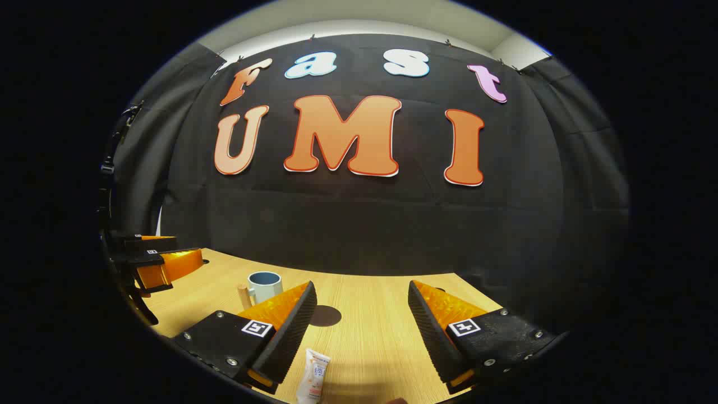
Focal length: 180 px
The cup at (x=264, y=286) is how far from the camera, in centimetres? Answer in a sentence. From where the picture was taken, the cup at (x=264, y=286) is about 27.3 cm away.
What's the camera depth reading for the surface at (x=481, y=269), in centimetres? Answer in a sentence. Relative to the camera, the surface at (x=481, y=269) sits at a depth of 53.3 cm.
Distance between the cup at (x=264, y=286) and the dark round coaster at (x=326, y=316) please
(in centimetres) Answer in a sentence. The Euclidean distance from the cup at (x=264, y=286) to the dark round coaster at (x=326, y=316) measures 15.2 cm.
